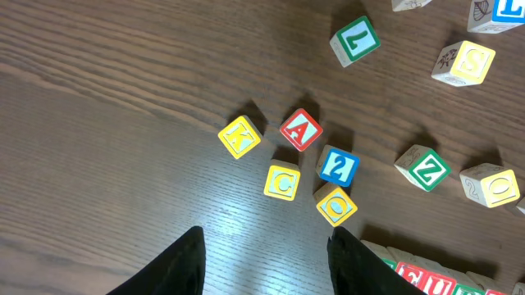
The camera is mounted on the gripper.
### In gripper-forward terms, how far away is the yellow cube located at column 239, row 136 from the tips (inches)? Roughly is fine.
6 in

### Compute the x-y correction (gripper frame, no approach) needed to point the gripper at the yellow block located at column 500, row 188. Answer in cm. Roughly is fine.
Right by 22 cm; down by 7 cm

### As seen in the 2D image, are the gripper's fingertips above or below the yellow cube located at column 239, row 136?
Below

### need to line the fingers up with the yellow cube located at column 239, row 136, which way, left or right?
Left

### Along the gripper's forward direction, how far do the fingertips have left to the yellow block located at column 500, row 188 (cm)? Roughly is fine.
13 cm

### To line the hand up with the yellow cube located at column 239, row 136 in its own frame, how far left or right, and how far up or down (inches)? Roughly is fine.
Left by 1 in; down by 1 in

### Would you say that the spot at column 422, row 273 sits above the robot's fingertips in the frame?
No

